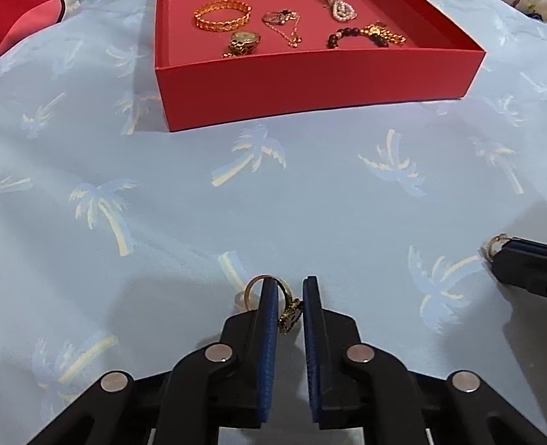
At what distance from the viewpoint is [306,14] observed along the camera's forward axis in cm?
30.2

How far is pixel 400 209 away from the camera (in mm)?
174

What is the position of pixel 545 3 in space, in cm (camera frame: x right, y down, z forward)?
(43.7, -34.4, 33.1)

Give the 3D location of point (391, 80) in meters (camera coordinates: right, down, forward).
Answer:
(0.082, -0.098, 0.213)

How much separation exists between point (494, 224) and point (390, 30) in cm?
22.8

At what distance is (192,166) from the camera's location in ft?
0.62

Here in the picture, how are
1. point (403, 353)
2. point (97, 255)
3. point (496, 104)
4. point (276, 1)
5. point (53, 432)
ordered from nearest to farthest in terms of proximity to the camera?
point (53, 432)
point (403, 353)
point (97, 255)
point (496, 104)
point (276, 1)

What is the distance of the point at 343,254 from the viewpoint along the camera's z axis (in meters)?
0.16

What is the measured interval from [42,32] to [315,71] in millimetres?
335

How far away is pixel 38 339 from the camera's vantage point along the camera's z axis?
12.1 cm

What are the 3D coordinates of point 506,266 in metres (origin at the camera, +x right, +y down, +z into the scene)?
(0.115, 0.024, 0.142)

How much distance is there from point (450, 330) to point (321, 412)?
9.3 centimetres

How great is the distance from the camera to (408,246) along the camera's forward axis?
16.0 centimetres

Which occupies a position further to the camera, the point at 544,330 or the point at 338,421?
the point at 544,330

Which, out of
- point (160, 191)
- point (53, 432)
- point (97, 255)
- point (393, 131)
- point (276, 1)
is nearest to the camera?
point (53, 432)

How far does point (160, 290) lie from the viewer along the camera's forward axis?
142mm

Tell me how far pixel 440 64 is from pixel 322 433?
0.786 ft

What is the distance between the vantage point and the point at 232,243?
0.16 m

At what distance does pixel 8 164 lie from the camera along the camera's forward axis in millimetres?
184

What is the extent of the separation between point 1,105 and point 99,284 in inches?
9.32

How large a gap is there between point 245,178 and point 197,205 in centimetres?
3.1

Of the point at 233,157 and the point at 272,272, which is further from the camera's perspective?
the point at 233,157
